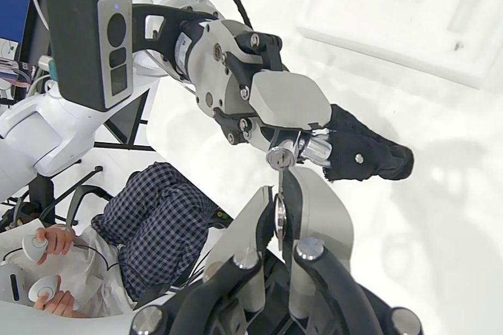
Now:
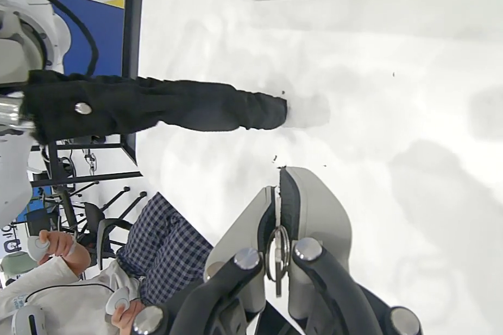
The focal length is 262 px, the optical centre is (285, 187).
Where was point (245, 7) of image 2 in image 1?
[294, 38]
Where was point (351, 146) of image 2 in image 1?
hidden
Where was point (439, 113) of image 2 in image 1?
[417, 138]
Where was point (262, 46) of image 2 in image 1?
[305, 70]
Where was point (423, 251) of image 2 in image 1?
[398, 216]
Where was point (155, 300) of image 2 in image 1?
[138, 266]
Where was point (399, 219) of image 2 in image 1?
[386, 196]
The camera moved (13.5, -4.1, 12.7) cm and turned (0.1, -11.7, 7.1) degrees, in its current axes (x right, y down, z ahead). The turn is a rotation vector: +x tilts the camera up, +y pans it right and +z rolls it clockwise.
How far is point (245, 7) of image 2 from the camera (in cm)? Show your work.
Match in image 1: (294, 38)
Lens distortion: too large to triangulate
Depth by eye: about 34.7 cm
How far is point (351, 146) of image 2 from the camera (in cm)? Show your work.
Match in image 1: hidden, so can't triangulate
Depth by eye: about 27.2 cm
